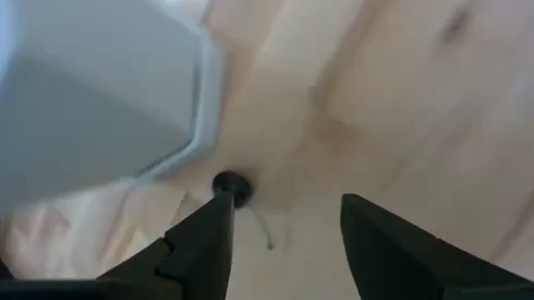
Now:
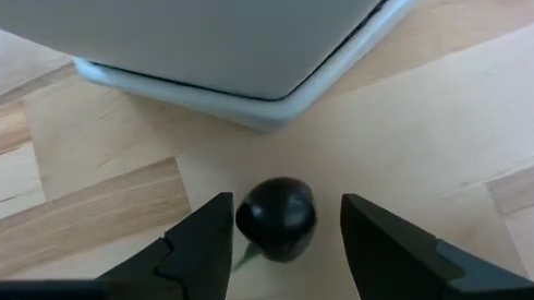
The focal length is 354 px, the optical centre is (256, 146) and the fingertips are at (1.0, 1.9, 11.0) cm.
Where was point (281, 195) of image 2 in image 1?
[226, 178]
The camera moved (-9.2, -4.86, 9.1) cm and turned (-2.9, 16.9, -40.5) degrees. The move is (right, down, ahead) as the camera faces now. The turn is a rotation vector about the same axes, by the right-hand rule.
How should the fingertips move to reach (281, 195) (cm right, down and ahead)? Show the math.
Same point in image 1: (226, 178)
Lens distortion: small
With the camera's turn undone = (226, 178) rotated by (2.9, -16.9, 40.5) degrees = (115, 97)
Disparity in x = 115 − 281 = -166 px
Pixels from centre = 115 − 256 = -141 px
Depth = (focal length × move right − pixels from centre × move ahead) ÷ disparity = (354 × (-9.2) − (-141) × 9.1) ÷ (-166) = (-3256.8 − (-1283.1)) ÷ (-166) = -1973.7 ÷ (-166) = 11.9 cm
Right of the camera = (x − centre x) × depth ÷ focal length = (281 − 256) × 11.9 ÷ 354 = 0.8 cm
Down from the camera = (y − centre y) × depth ÷ focal length = (195 − 146) × 11.9 ÷ 354 = 1.6 cm
From the fingertips = (right, down, depth) − fingertips = (0.8, 1.6, 11.9) − (1.0, 1.9, 11.0) = (-0.2, -0.3, 0.9) cm
Between the fingers? maybe
